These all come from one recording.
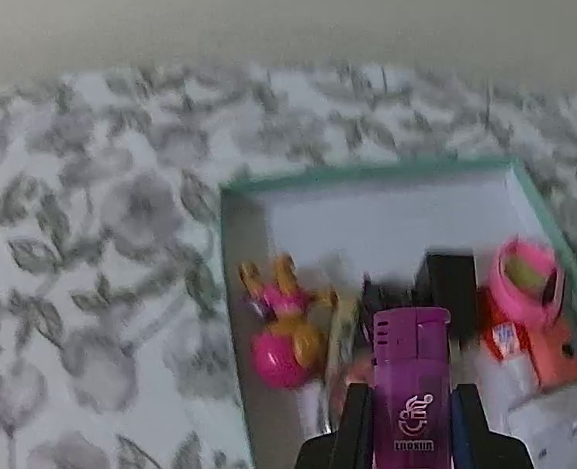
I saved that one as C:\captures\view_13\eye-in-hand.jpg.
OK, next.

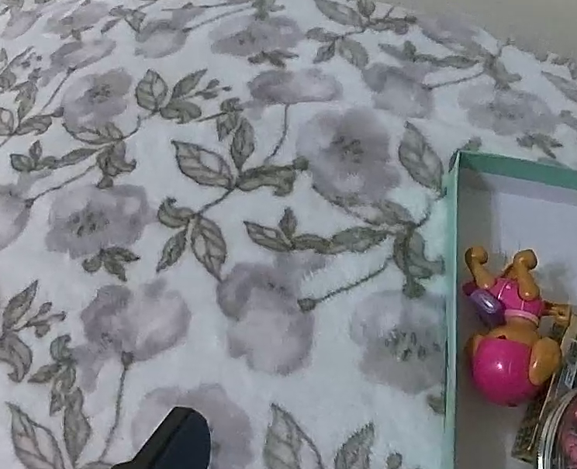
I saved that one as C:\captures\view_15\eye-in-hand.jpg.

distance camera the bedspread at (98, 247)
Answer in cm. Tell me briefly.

Depth: 27.5cm.

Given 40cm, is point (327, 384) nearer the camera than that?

Yes.

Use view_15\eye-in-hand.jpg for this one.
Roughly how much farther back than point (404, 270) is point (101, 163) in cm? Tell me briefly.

My estimate is 5.4cm.

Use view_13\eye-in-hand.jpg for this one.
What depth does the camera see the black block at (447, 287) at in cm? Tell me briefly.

26.3cm.

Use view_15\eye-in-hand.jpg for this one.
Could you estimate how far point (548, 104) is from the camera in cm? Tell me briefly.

32.5cm or so.

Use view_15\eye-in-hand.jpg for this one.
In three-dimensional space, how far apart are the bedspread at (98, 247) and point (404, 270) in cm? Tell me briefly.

Looks like 18.2cm.

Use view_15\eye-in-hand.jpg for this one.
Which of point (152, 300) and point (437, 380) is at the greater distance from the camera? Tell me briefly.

The more distant is point (152, 300).

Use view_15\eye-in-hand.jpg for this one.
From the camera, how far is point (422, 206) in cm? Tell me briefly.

About 27.7cm from the camera.

